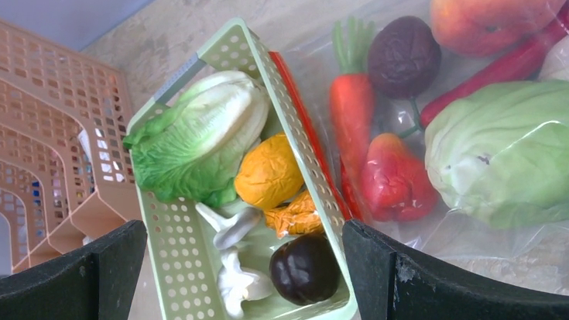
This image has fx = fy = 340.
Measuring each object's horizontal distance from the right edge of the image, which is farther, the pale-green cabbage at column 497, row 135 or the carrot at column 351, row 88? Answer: the carrot
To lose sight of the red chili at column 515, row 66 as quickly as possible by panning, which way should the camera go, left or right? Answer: left
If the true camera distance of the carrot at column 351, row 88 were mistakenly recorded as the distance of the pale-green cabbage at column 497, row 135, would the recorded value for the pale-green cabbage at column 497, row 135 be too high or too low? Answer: too high
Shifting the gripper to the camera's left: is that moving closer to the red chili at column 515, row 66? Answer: no
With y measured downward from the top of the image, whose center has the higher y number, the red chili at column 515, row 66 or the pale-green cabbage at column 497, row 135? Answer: the pale-green cabbage
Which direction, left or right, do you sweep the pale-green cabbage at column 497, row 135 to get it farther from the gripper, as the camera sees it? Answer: right
